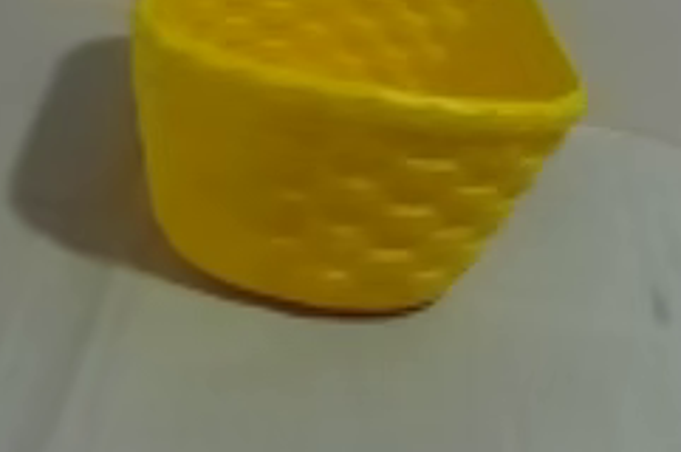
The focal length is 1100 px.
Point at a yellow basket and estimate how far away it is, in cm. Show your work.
Position in the image: (357, 173)
Edges: (132, 61), (542, 157)
Apparent span = sqrt((542 - 132)**2 + (157 - 61)**2) = 421 px
Actual span ~ 16.9 cm
Depth = focal length * actual span / apparent span = 1100 * 16.9 / 421 = 44.2 cm
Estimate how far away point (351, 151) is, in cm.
41.0
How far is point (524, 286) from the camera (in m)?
0.53
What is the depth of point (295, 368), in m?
0.45
